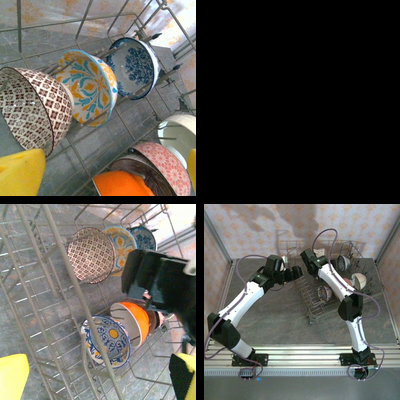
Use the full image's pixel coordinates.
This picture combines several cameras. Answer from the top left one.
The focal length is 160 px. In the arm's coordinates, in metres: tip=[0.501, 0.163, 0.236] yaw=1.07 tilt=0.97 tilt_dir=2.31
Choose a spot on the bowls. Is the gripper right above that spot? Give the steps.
Bowls: pixel (33, 110)
Spot straight below the gripper: (62, 166)
Offset right in the image: about -0.061 m
Offset up in the image: about 0.077 m
Image right, in the arm's axes = (cos(yaw), sin(yaw)) = (cos(1.07), sin(1.07)) = (0.480, 0.877)
Image up, in the arm's axes = (-sin(yaw), cos(yaw)) = (-0.877, 0.480)
Move = offset right * image right + offset up * image up = -0.061 * (0.480, 0.877) + 0.077 * (-0.877, 0.480) = (-0.097, -0.017) m
Target = tip + move = (0.501, 0.163) + (-0.097, -0.017) = (0.404, 0.146) m
Distance to move = sqrt((-0.097)^2 + (-0.017)^2) = 0.098 m
Lined up (within 0.02 m)? 0.098 >= 0.02, so no
